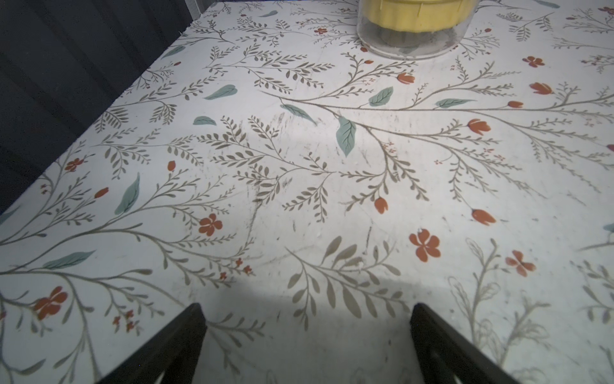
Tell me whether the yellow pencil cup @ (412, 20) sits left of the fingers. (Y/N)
N.

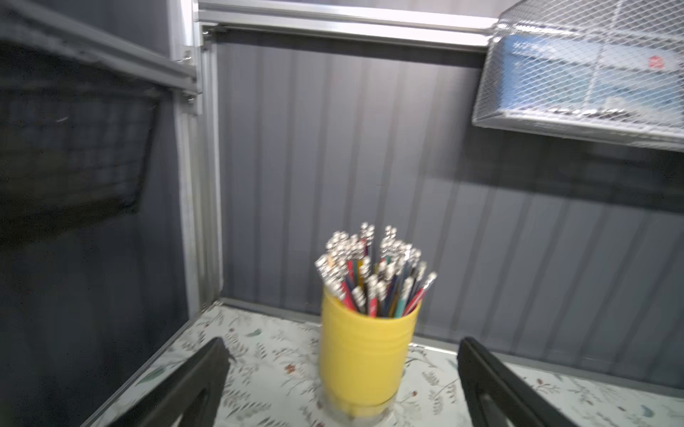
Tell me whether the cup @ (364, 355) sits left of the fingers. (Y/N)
N.

